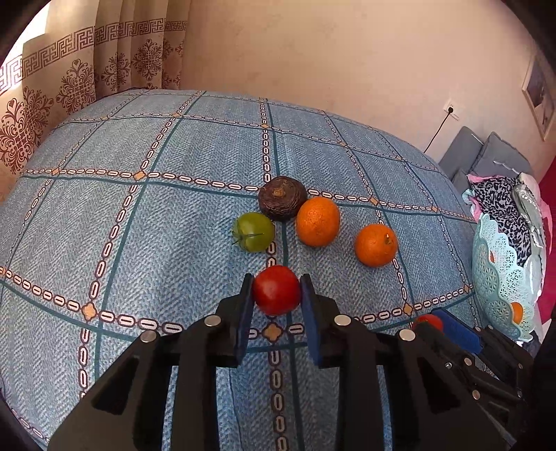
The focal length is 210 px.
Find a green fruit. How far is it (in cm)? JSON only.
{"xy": [253, 230], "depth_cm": 14.5}
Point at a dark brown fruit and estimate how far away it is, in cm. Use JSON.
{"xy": [282, 196], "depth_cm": 17.5}
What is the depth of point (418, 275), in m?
0.184
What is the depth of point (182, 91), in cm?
33.5
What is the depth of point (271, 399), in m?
0.099
